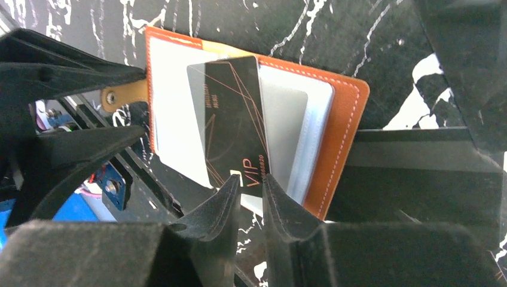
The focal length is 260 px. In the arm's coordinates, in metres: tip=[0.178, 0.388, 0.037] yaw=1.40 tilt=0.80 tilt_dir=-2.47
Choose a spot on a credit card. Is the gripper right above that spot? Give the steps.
Credit card: at (224, 79)
Going straight down, the gripper lands at: (263, 171)
Error right in the image ≈ -0.027 m
Error up in the image ≈ 0.053 m
Image right, in the arm's axes = (cos(yaw), sin(yaw)) = (cos(1.40), sin(1.40)) = (0.170, 0.985)
Image up, in the arm's axes = (-sin(yaw), cos(yaw)) = (-0.985, 0.170)
Move = error right · image right + error up · image up = -0.027 · (0.170, 0.985) + 0.053 · (-0.985, 0.170) = (-0.057, -0.018) m
New position = tip + move = (0.178, 0.388) + (-0.057, -0.018) = (0.121, 0.370) m
Length of the move = √((-0.057)² + (-0.018)²) = 0.060 m
Lined up (within 0.02 m)? 0.060 ≥ 0.02, so no
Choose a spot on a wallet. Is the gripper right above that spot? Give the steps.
Wallet: at (314, 98)
Going straight down, the gripper lands at: (263, 171)
Error right in the image ≈ 0.028 m
Error up in the image ≈ 0.048 m
Image right, in the arm's axes = (cos(yaw), sin(yaw)) = (cos(1.40), sin(1.40)) = (0.170, 0.985)
Image up, in the arm's axes = (-sin(yaw), cos(yaw)) = (-0.985, 0.170)
Move = error right · image right + error up · image up = 0.028 · (0.170, 0.985) + 0.048 · (-0.985, 0.170) = (-0.043, 0.036) m
New position = tip + move = (0.178, 0.388) + (-0.043, 0.036) = (0.135, 0.424) m
Length of the move = √((-0.043)² + 0.036²) = 0.056 m
Lined up (within 0.02 m)? 0.056 ≥ 0.02, so no
